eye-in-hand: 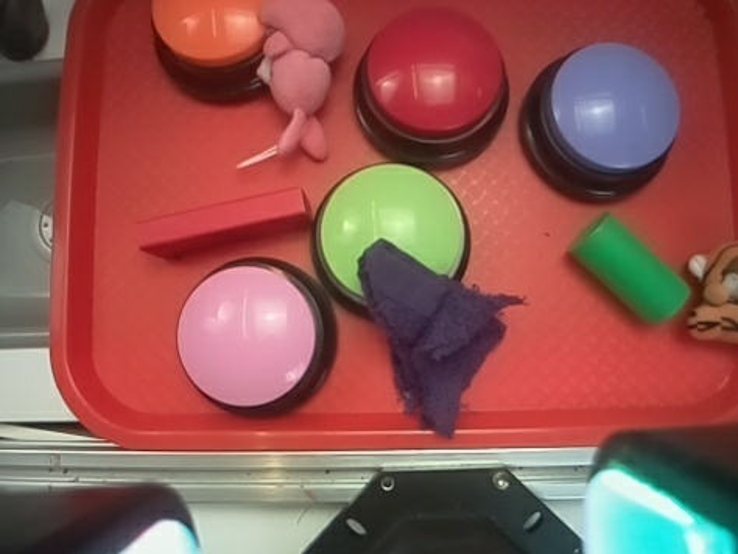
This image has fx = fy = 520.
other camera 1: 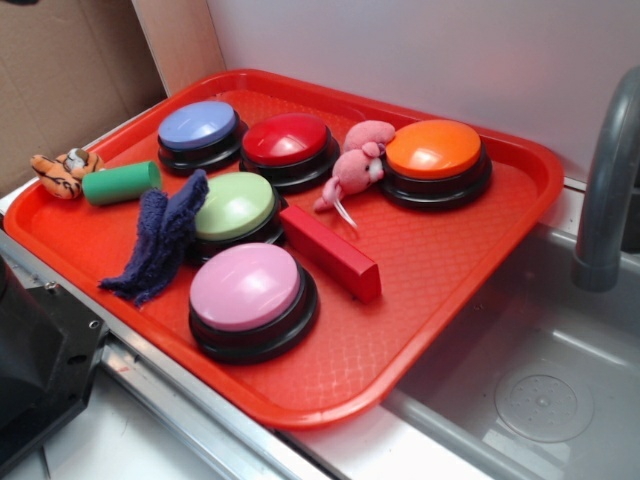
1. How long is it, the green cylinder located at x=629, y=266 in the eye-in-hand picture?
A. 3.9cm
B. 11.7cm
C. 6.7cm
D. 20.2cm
C
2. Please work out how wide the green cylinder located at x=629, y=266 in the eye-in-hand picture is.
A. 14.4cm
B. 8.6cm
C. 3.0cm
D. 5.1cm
C
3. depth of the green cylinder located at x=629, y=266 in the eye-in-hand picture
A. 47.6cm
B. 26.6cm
B
